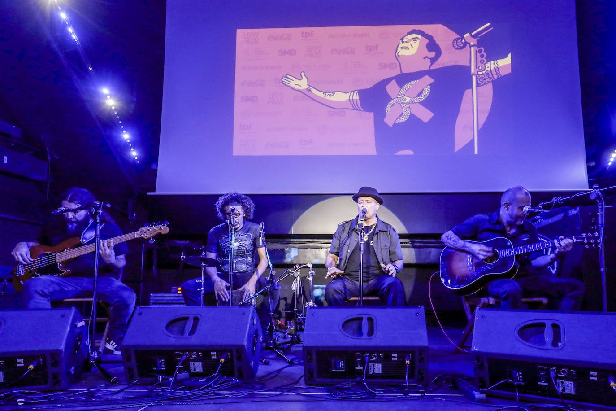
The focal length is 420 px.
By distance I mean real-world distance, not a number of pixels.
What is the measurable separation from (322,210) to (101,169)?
8.93 ft

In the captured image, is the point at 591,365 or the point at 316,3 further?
the point at 316,3

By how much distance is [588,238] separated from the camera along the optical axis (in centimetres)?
317

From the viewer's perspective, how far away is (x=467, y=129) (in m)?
4.76

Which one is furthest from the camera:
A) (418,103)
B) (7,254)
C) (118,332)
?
(418,103)

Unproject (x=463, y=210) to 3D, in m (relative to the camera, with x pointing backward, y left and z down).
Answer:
(-4.95, -1.81, 0.05)

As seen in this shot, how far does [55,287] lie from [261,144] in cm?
253

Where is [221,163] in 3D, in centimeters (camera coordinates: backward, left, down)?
(-498, 102, -49)

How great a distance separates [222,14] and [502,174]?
3.77 meters

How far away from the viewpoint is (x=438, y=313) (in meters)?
5.11

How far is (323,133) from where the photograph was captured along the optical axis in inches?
193

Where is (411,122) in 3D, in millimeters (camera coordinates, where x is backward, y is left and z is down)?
(-4848, -1188, -947)

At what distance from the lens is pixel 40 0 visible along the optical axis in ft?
12.7

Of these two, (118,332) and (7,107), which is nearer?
(118,332)

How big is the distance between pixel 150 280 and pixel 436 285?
3.47 meters

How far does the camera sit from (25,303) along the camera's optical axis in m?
3.36

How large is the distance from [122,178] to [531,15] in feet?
17.0

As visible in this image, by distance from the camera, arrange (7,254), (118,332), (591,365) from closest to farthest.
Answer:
(591,365) → (118,332) → (7,254)

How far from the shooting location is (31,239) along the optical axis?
4387 mm

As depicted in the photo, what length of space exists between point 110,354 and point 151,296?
1455 millimetres

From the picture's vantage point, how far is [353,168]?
4.86 meters

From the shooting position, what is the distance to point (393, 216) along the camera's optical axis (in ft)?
16.7
